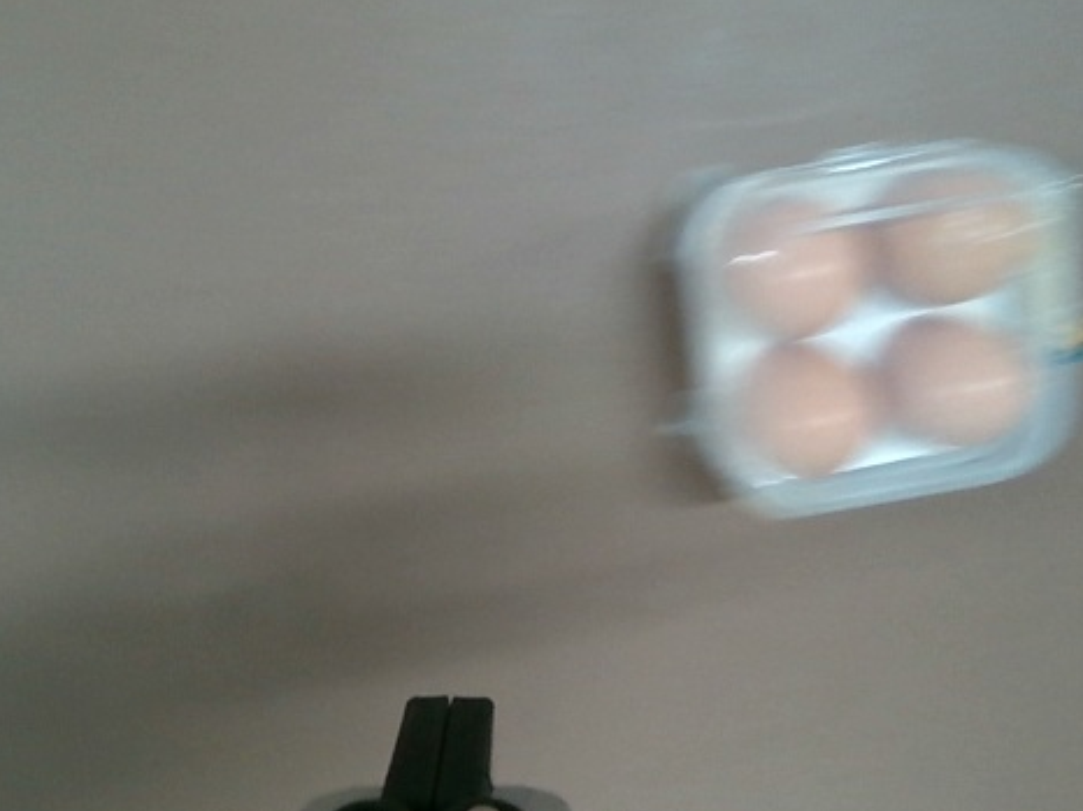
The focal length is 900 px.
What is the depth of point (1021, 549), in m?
0.325
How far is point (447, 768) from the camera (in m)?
0.135
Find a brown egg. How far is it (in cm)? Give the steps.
Pixel: (956, 375)
Edge pixels: (884, 362), (1031, 404)
Size in pixels = √((1031 − 884)² + (404 − 362)²) = 153 px
Actual size ≈ 4.6 cm
Depth = focal length × actual size / size in pixels = 900 × 4.6 / 153 = 27.1 cm
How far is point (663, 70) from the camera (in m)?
0.283
